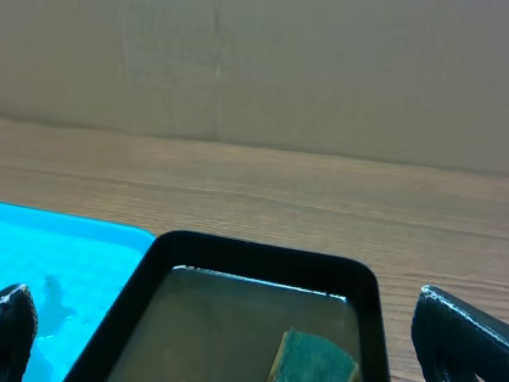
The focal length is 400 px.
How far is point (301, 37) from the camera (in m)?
0.556
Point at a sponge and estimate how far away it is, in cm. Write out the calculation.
Location: (314, 357)
Opposite edges: (278, 355), (351, 355)
Apparent size = 351 - 278 = 73 px
Actual size: about 4.8 cm
Depth = focal length * actual size / apparent size = 400 * 4.8 / 73 = 26.3 cm
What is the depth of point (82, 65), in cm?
65.0
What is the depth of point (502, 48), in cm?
50.7
